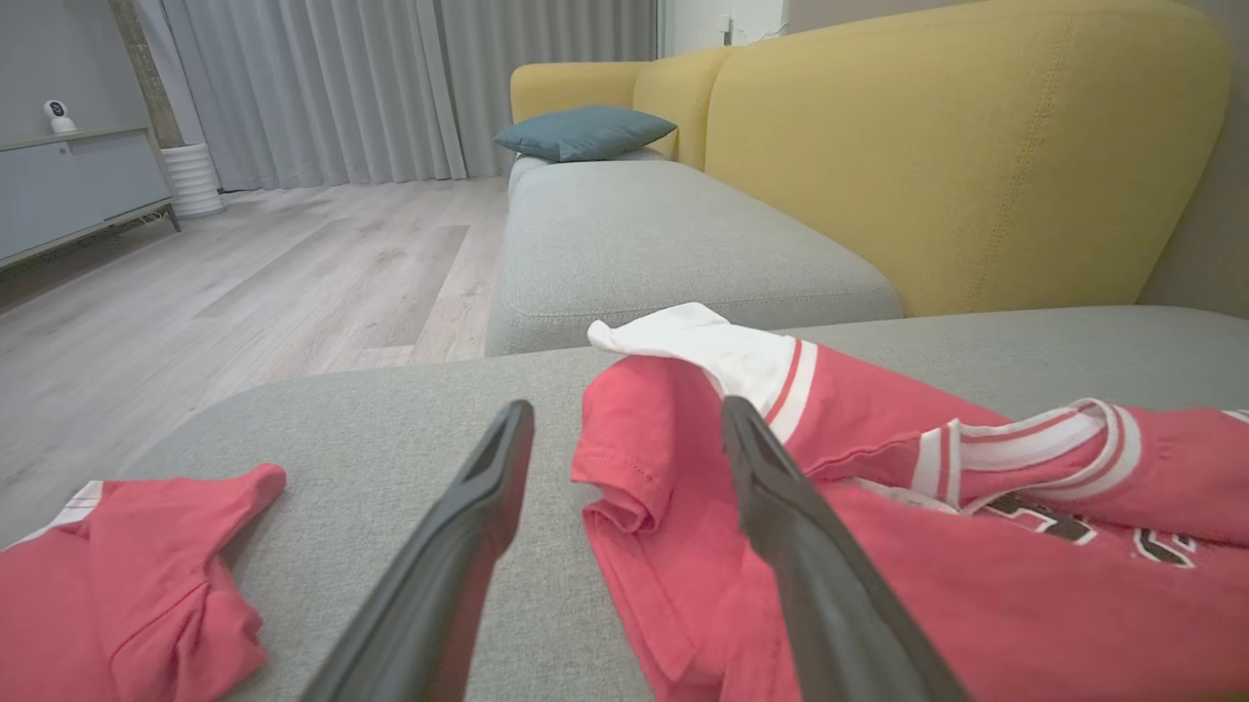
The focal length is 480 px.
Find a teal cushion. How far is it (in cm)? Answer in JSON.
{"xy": [584, 133], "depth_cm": 153.1}
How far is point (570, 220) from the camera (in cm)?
82.0
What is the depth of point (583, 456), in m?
0.22
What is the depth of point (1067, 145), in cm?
50.1
